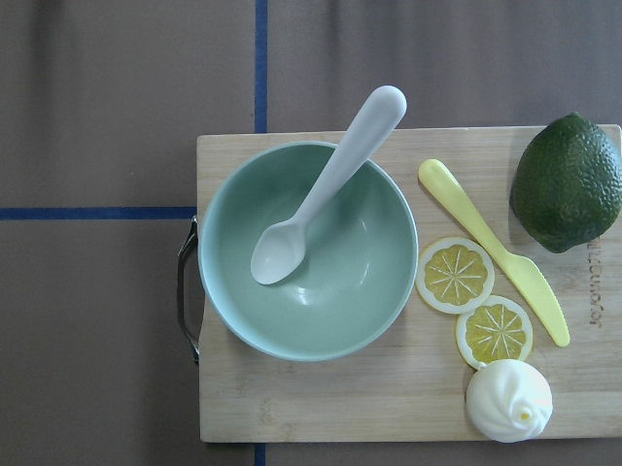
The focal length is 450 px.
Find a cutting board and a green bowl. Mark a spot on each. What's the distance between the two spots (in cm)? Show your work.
Cutting board: pixel (293, 417), depth: about 34.4 cm
Green bowl: pixel (321, 290), depth: about 32.3 cm
Difference in the image plane: about 10.2 cm
Depth difference = 34.4 - 32.3 = 2.1 cm
Straight-line distance = sqrt(difference in the image plane^2 + depth difference^2) = sqrt(10.2^2 + 2.1^2) = 10.4 cm
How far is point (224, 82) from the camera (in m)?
0.369
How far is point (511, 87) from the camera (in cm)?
36.1
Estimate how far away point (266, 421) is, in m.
0.344
